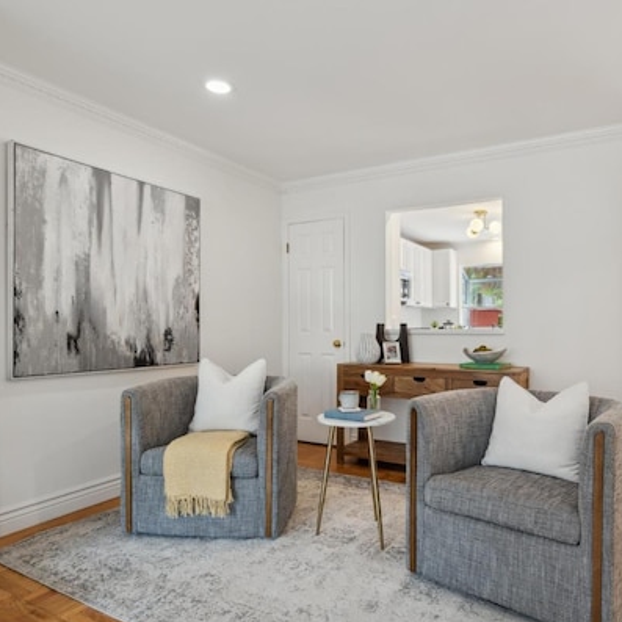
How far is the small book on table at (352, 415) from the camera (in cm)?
256.6
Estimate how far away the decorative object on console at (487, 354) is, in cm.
363.7
